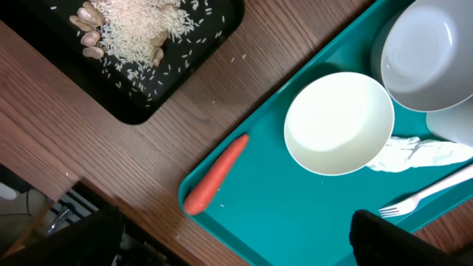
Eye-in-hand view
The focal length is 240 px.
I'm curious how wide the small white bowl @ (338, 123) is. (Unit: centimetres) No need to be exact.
12 centimeters
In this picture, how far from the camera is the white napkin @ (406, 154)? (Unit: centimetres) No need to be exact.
31 centimeters
